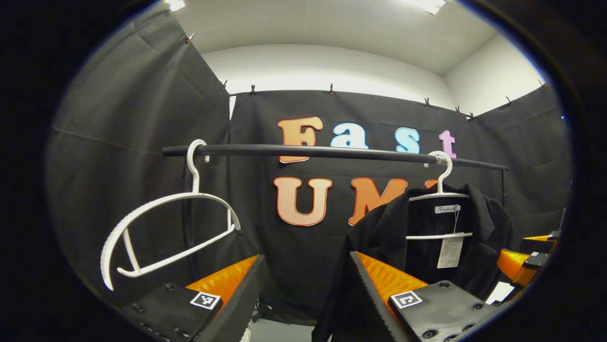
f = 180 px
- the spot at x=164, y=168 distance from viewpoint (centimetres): 47.1
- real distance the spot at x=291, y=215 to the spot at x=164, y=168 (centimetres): 67.9
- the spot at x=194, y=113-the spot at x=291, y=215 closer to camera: spot at x=194, y=113
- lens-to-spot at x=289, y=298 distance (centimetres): 89.0
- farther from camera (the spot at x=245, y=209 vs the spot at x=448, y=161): spot at x=245, y=209
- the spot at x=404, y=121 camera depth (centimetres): 103.3
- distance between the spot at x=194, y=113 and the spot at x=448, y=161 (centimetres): 93.9
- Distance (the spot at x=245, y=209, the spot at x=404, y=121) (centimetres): 121.8
